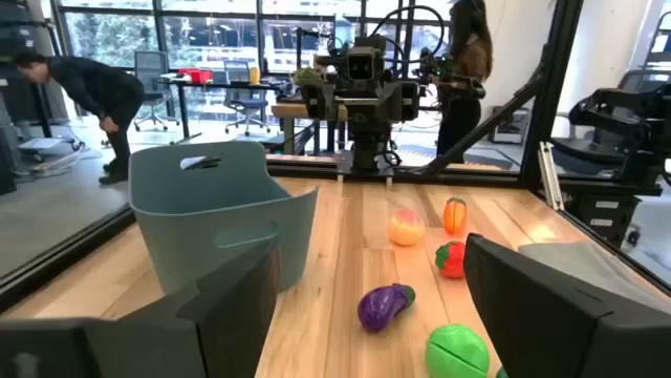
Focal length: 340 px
Input: Depth of the surface at 3,195 from the viewer? A rough figure will do. Use a full sentence.
Output: The image puts the surface at 3,195 at a depth of 2782mm.
Input: Report the depth value at the surface at 36,112. A rough figure will do. Use a full sentence.
Output: From where the picture was taken, the surface at 36,112 is about 3531mm away.
Input: Is the surface at 6,160 more distant from the camera than 2000mm?
Output: Yes
Input: If you stretched a string from the surface at 133,197 straight to the surface at 3,195, how long would it be? A rough figure will do. Use a full sentence.
Output: The surface at 3,195 lies at a distance from the surface at 133,197 of about 3543mm.
Input: what depth is the surface at 133,197 at
A rough figure will do. Use a full sentence.
Output: The image puts the surface at 133,197 at a depth of 337mm.
